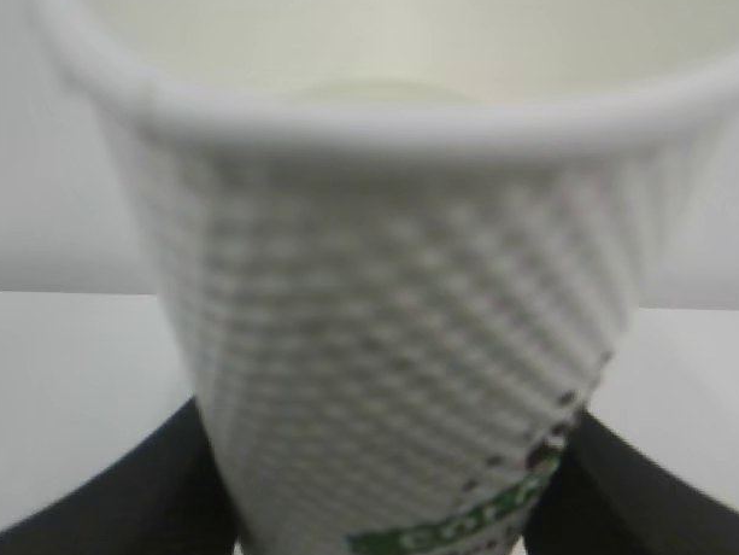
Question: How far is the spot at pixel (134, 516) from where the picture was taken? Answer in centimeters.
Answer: 7.1

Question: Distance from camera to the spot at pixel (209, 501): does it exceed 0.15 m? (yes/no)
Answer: no

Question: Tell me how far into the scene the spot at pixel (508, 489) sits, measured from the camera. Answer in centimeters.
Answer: 8.1

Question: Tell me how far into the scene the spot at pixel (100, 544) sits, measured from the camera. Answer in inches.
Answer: 2.5

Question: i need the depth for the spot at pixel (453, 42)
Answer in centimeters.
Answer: 11.3

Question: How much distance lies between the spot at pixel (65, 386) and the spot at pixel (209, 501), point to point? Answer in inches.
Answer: 5.0

